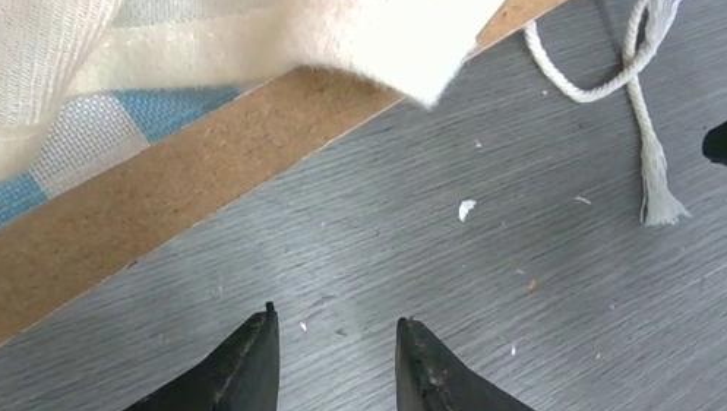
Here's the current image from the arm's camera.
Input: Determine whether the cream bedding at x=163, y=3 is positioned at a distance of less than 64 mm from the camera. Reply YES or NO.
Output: NO
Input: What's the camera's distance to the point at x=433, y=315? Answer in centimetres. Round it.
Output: 25 cm
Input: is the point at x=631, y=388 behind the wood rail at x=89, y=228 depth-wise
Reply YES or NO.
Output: YES
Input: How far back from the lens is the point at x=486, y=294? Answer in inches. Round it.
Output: 10 in
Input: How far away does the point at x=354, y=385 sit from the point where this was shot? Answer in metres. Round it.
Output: 0.23 m
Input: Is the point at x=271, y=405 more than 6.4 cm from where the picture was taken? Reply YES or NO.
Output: YES
